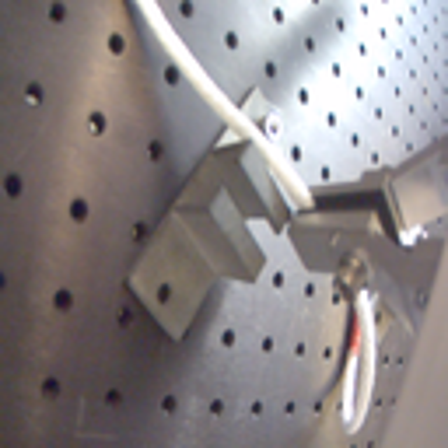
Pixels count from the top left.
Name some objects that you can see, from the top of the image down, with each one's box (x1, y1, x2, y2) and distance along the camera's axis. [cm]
- white cable: [130, 0, 315, 206]; 13.5 cm
- gray metal bracket: [130, 133, 287, 340]; 14.0 cm

